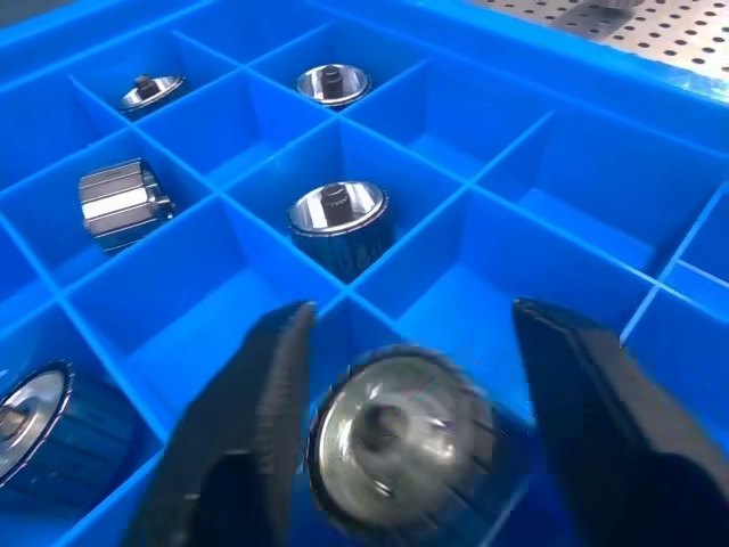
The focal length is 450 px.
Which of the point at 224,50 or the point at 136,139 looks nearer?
the point at 136,139

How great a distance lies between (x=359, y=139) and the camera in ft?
0.525

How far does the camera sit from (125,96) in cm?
19.9

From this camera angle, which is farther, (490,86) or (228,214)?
(490,86)

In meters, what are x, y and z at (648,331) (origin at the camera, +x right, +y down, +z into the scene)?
(0.075, 0.013, 0.116)

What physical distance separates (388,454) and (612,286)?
0.244ft

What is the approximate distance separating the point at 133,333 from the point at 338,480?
89 mm

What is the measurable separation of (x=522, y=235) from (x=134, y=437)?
0.408 ft

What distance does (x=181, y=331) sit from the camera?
0.150 metres

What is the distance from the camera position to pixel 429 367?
9.9 cm

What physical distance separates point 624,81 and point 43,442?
0.185 metres

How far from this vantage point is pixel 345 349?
0.128 m

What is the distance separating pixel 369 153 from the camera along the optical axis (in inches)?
6.30

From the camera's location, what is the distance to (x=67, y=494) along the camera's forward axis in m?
0.109

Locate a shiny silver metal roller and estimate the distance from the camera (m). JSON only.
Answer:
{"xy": [393, 438], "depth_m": 0.090}

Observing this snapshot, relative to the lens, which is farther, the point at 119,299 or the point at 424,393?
the point at 119,299

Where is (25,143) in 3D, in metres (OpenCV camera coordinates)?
(-0.137, -0.056, 0.180)

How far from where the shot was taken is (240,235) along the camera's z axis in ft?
0.488
